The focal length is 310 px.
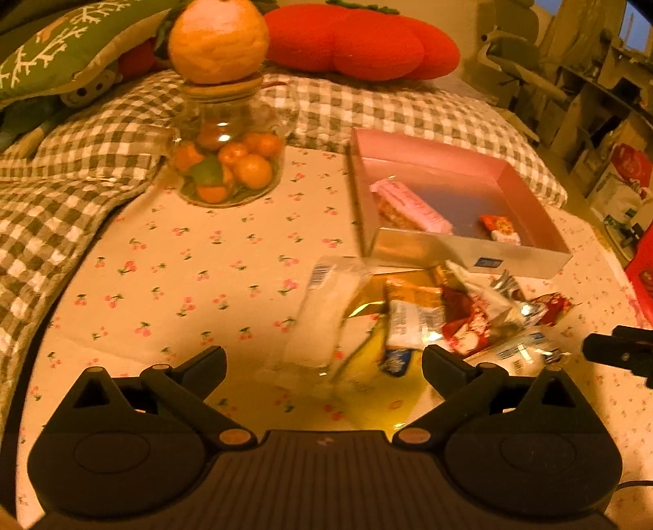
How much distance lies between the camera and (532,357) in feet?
0.59

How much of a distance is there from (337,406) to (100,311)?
0.21 meters

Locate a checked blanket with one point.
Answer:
(61,191)

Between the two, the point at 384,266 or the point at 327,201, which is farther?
the point at 327,201

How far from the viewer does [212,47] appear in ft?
0.61

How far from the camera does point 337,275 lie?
0.24 metres

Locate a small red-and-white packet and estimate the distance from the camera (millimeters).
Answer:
[500, 228], 321 millimeters

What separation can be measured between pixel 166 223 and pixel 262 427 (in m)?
0.22

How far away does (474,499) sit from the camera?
38mm

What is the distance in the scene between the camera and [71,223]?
8.22 inches

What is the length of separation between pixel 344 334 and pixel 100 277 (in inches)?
8.67

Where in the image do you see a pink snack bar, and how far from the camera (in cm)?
(410, 206), 29.1 cm

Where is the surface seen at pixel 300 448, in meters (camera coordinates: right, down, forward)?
(-0.005, 0.036, 0.056)

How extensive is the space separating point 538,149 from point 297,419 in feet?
7.64

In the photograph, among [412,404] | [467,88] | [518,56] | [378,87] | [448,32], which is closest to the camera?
[412,404]

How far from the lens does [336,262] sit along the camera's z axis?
0.868 feet

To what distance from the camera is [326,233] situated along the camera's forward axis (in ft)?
0.98

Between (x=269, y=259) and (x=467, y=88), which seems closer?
(x=269, y=259)

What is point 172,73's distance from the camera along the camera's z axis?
422 mm

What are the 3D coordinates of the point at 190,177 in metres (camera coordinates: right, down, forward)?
(-0.139, -0.104, 0.283)

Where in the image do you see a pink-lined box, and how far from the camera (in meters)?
(432, 161), 0.400 meters
